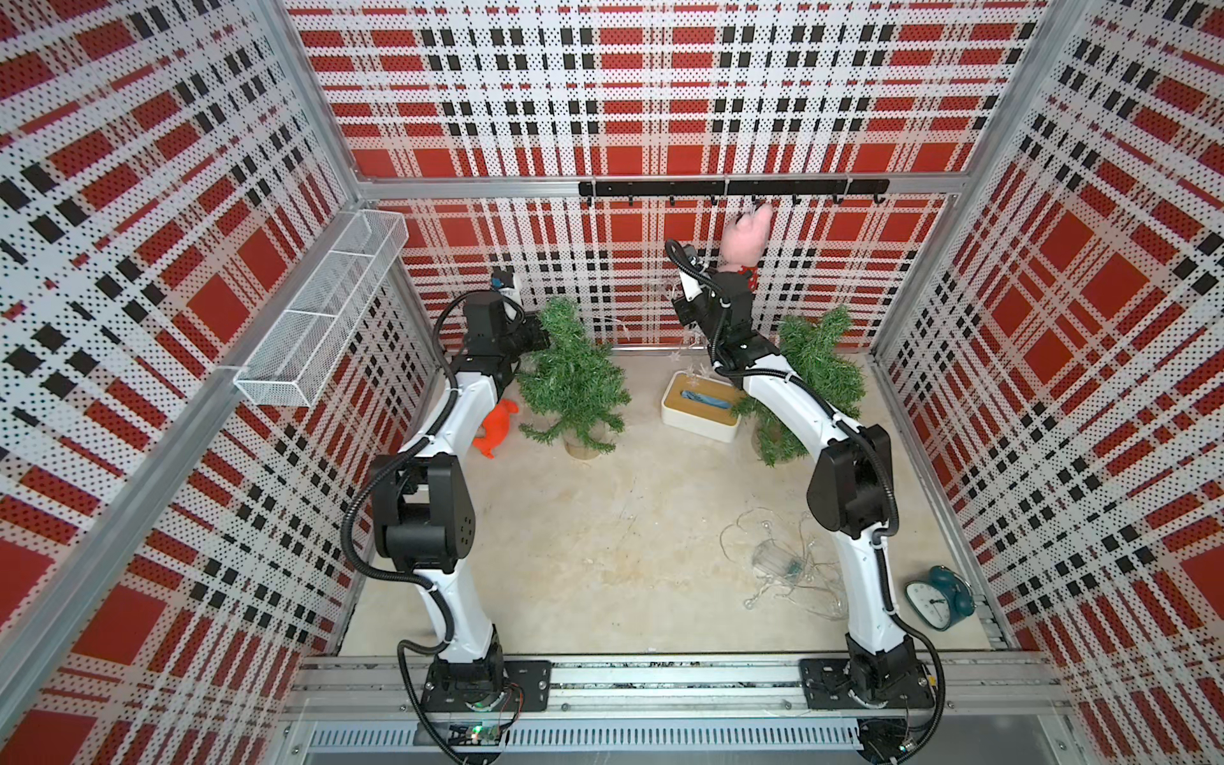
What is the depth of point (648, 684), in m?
0.761
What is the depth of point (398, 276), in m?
1.057
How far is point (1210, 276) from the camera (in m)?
0.547
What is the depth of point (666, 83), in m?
0.795
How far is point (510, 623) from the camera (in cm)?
83.1
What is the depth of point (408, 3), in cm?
70.8
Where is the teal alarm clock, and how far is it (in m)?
(941, 599), 0.770 m
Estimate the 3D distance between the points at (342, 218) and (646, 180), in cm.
58.1
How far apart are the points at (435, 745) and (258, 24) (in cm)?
111.2
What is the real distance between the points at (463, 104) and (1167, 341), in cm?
109.2
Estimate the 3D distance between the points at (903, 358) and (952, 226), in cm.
34.0
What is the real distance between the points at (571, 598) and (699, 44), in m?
0.963
